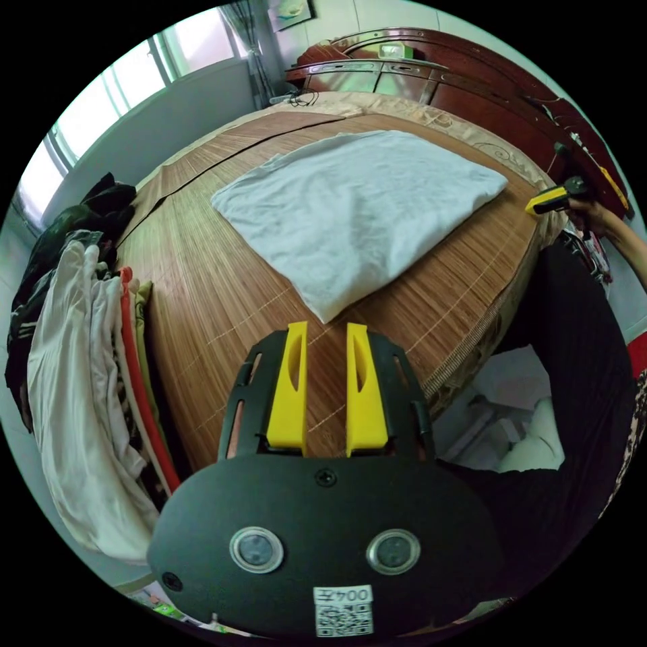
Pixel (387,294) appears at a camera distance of 26.2cm.
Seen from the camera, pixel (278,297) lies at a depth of 28.4cm.
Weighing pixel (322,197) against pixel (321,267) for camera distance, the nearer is pixel (321,267).
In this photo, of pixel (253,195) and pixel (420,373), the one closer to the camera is pixel (420,373).
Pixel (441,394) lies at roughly 22.6cm from the camera.
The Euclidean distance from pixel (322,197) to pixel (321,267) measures 19.6cm.
